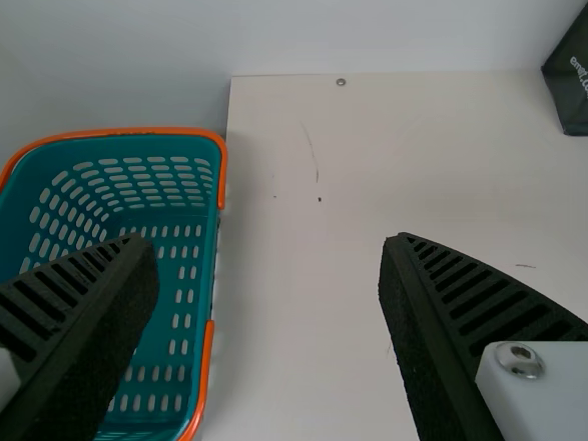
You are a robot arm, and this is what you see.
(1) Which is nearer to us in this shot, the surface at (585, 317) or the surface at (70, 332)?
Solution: The surface at (70, 332).
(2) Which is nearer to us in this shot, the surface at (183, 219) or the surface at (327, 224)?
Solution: The surface at (327, 224).
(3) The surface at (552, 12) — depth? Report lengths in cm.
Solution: About 51.8 centimeters.
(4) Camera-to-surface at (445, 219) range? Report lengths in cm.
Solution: About 48.6 centimeters.
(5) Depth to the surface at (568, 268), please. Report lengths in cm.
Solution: About 45.2 centimeters.
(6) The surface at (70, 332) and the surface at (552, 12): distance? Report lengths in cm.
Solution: About 66.8 centimeters.
